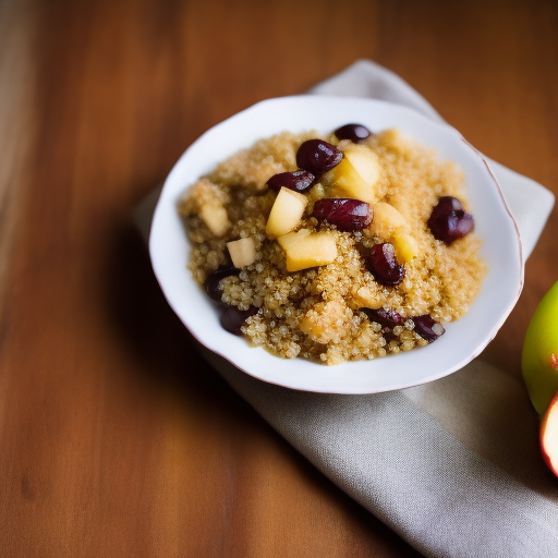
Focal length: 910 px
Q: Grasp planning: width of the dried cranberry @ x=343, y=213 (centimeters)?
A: 1.3
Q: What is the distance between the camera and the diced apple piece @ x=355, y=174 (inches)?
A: 14.1
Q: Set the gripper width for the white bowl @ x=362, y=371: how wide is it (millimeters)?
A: 152
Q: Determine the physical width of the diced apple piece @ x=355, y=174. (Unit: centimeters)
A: 1.9
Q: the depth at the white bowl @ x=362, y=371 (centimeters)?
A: 35.6
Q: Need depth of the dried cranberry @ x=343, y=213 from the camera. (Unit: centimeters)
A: 34.8
